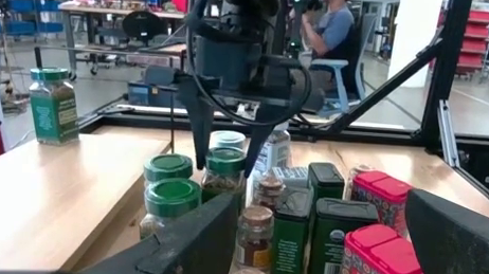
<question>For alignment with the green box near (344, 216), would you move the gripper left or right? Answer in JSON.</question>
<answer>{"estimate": "right"}</answer>
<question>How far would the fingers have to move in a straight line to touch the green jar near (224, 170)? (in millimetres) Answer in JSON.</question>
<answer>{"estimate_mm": 249}</answer>
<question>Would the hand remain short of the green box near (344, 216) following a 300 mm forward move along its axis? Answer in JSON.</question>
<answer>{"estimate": false}</answer>
